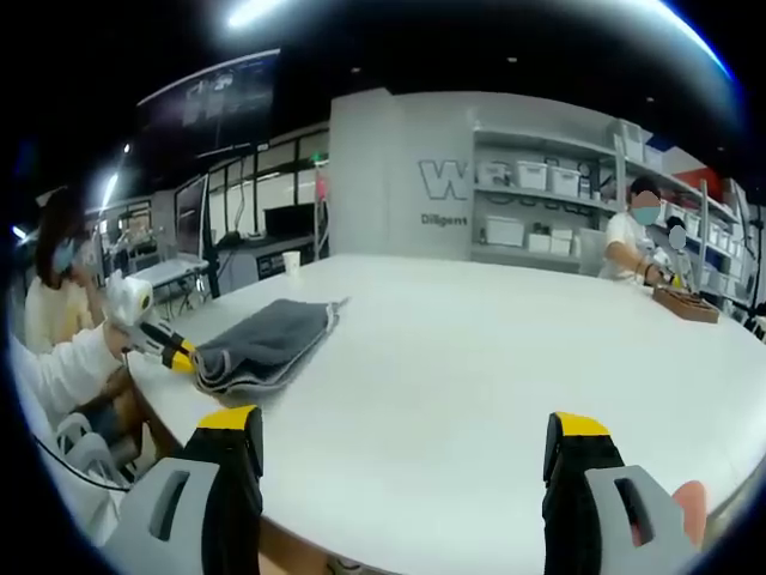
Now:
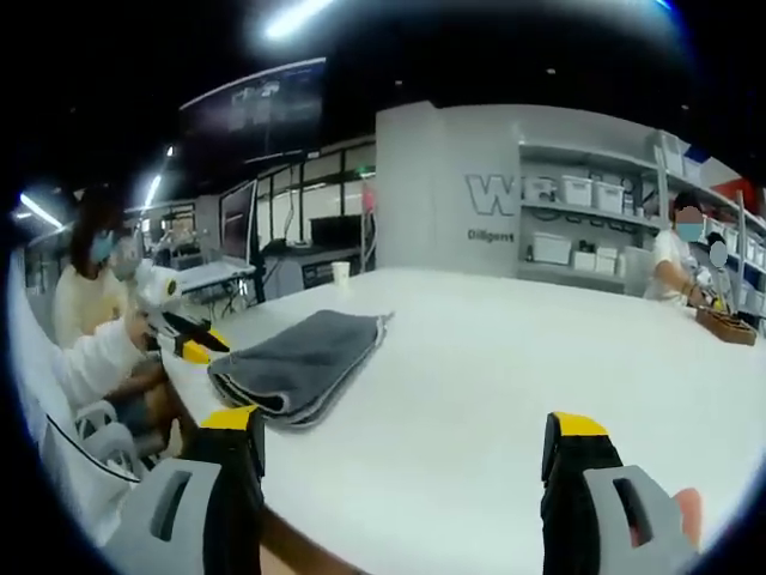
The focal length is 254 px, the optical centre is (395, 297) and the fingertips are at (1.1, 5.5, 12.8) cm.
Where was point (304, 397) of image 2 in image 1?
[258, 381]
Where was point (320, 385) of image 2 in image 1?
[273, 370]
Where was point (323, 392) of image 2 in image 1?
[275, 377]
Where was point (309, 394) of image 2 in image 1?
[263, 379]
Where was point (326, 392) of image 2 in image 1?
[277, 377]
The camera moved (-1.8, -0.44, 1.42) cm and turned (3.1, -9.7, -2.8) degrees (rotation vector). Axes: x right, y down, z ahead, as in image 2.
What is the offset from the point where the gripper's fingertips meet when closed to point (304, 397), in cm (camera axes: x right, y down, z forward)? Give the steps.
In image 1: (258, 381)
Lens distortion: too large to triangulate
Depth by eye ≈ 28.4 cm
Right of the camera ≈ -11.2 cm
Down from the camera ≈ 12.3 cm
From the fingertips = (right, down, depth) - fingertips = (-11.2, 12.3, 28.4) - (1.1, 5.5, 12.8) = (-12.3, 6.8, 15.6) cm
Would the fingertips close on that exact spot? no
